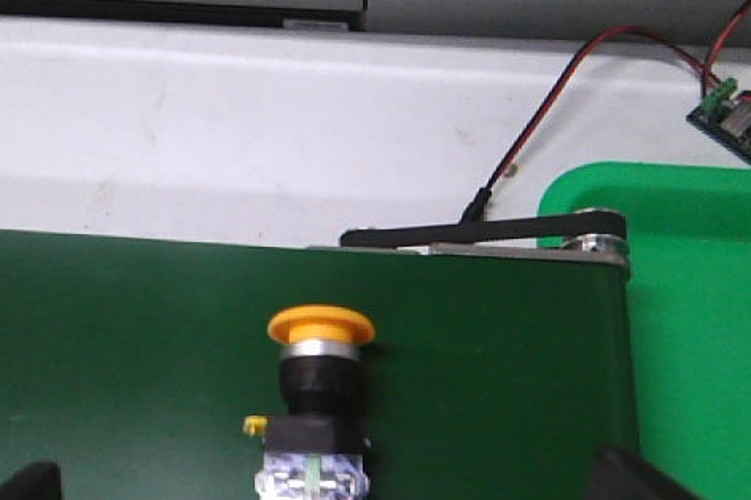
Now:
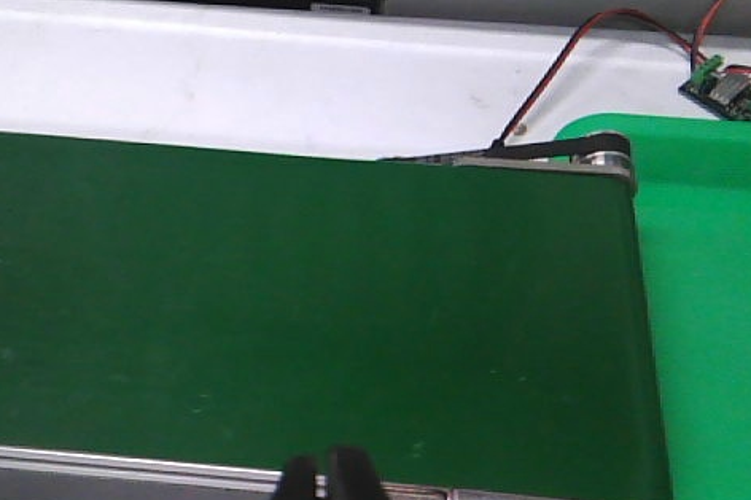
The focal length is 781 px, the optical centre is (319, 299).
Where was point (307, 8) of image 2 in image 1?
[280, 25]
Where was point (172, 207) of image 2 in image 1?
[118, 310]
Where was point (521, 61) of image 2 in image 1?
[514, 86]
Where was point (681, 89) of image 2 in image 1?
[690, 118]
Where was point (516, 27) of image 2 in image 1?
[509, 44]
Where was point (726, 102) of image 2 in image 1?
[739, 134]
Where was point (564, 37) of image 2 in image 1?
[564, 56]
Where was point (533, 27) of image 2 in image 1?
[531, 43]
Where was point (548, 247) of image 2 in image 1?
[531, 354]
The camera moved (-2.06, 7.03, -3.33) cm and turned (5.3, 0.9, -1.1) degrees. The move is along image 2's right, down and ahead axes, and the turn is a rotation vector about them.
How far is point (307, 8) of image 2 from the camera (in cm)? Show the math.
Match in image 1: (280, 25)
Lens distortion: small
Corrected for the turn = (280, 25) rotated by (-5.3, -0.9, 1.1) degrees = (273, 103)
Disparity in y = 103 − 8 = 95 px
Pixels from centre = 103 − 299 = -196 px
Depth = (focal length × move down − pixels from centre × move ahead) / disparity = (781 × 7.03 − (-196) × (-3.33)) / 95 = (5490.43 − 652.68) / 95 = 4837.75 / 95 = 50.9 cm
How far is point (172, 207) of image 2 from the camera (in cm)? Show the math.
Match in image 1: (118, 310)
Lens distortion: small
Corrected for the turn = (118, 310) rotated by (-5.3, -0.9, 1.1) degrees = (103, 379)
Disparity in y = 379 − 207 = 172 px
Pixels from centre = 379 − 299 = 80 px
Depth = (focal length × move down − pixels from centre × move ahead) / disparity = (781 × 7.03 − 80 × (-3.33)) / 172 = (5490.43 − (-266.4)) / 172 = 5756.83 / 172 = 33.5 cm
